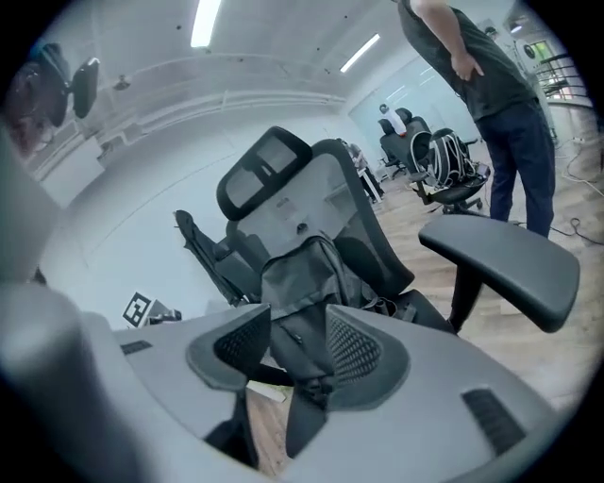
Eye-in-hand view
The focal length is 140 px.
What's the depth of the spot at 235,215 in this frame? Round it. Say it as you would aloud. forty-eight centimetres
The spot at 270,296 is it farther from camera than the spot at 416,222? nope
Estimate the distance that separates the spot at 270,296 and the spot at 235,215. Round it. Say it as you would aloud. thirty-three centimetres
